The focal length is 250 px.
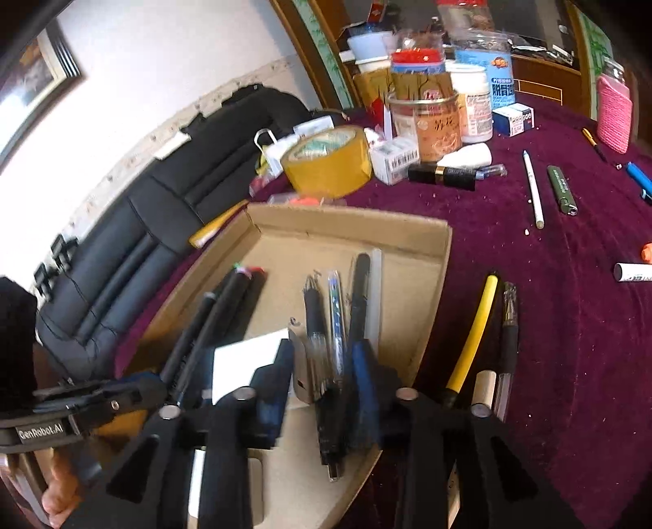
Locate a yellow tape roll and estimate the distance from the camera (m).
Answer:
[330,163], 0.246 m

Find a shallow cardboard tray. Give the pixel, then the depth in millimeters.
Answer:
(432, 261), 173 millimeters

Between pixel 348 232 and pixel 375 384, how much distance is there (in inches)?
5.54

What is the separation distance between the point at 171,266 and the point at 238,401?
1023 mm

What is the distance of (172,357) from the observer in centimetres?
16.2

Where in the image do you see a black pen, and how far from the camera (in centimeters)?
[359,309], 16.3 centimeters

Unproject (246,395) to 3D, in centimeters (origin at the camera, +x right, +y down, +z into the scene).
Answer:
(-2.6, 3.9, 7.6)

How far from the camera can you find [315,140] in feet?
0.976

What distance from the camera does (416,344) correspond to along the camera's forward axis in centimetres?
14.5

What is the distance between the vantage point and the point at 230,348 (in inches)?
6.01

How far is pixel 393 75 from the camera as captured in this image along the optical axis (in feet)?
0.625

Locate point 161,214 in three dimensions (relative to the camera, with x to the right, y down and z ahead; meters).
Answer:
(-0.669, -0.274, 0.861)

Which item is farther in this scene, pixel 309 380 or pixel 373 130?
pixel 373 130

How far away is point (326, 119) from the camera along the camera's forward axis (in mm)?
905

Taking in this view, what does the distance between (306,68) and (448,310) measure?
165.8 centimetres

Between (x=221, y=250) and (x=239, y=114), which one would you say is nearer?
(x=221, y=250)

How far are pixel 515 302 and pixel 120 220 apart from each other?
1.186 metres

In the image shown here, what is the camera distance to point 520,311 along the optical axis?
0.128 m

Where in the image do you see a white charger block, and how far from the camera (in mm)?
[249, 360], 143 mm

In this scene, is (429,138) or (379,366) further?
(429,138)

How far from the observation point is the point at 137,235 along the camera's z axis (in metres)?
0.815
